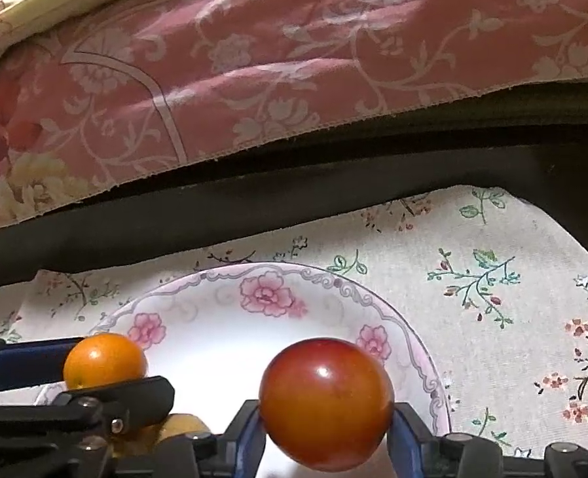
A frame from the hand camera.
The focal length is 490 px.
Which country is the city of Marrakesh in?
Marrakesh is in Morocco.

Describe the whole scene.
A black gripper holds a shiny reddish, tomato-like object above a white plate with pink flowers. A smaller orange ball-shaped item and something yellowish-brown are at the lower left. The plate sits on a pale cloth with a floral print, and a pink patterned fabric lies beyond a dark strip.

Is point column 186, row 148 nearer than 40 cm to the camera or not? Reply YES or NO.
YES.

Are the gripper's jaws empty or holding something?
The jaws are holding a round, shiny reddish object.

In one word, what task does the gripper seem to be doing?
Grasping

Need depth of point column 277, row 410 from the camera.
About 12.2 cm.

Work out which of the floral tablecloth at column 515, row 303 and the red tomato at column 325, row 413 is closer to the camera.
The red tomato.

